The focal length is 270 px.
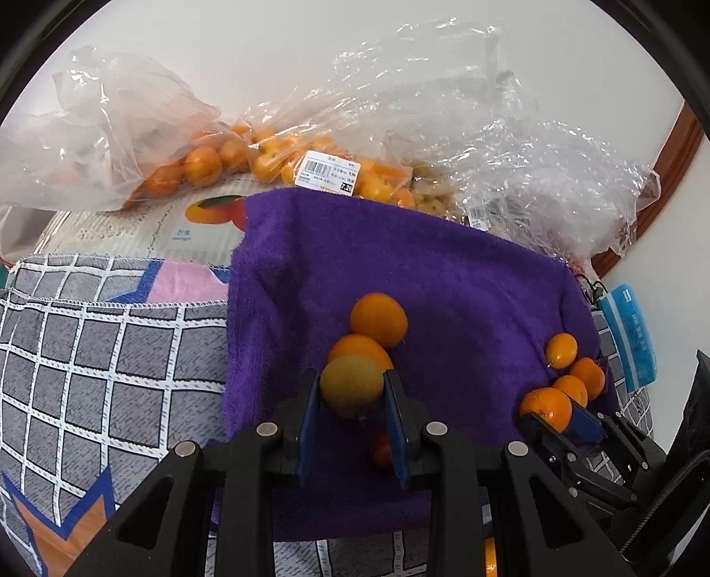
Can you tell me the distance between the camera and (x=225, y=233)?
192 mm

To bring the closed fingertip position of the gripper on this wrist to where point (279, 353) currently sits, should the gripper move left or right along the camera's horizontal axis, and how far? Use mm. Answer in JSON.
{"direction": "left", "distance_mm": 33}

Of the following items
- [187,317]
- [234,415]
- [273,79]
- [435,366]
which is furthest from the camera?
[273,79]

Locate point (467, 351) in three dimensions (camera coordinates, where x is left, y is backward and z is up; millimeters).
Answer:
(-86, -187, -32)

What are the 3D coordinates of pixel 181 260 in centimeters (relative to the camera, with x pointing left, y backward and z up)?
(12.1, -16.7, 3.4)

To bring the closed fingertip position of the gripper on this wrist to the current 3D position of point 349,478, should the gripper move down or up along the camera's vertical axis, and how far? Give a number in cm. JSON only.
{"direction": "down", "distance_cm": 5.2}

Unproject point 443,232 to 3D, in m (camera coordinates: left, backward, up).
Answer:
(-0.079, -0.216, 0.064)

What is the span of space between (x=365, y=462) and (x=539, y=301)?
25.1cm

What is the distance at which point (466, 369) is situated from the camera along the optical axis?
0.586 feet

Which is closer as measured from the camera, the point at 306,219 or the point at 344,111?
the point at 306,219

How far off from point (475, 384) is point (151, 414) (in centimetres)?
20.7

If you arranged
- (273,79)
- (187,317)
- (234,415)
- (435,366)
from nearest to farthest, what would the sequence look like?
(234,415)
(187,317)
(435,366)
(273,79)

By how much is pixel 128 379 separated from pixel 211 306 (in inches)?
2.79

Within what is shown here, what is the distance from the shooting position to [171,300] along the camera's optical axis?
0.149m

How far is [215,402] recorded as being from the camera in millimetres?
123

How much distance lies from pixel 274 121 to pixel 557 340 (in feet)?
1.104

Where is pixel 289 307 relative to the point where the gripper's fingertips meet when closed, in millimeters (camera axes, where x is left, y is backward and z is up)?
(33, -18, 35)

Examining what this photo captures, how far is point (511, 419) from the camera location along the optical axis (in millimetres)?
165

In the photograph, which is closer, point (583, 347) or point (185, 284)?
point (185, 284)

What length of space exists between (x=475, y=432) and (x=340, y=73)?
301 millimetres

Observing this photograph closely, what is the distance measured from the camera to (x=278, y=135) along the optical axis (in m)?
0.218

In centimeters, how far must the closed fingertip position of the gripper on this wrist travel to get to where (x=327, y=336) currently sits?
3.9

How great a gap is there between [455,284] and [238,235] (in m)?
0.183

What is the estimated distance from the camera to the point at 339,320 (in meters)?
0.171

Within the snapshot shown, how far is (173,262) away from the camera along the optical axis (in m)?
0.164

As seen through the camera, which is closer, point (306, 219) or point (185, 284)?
point (185, 284)

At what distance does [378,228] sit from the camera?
20.2 centimetres
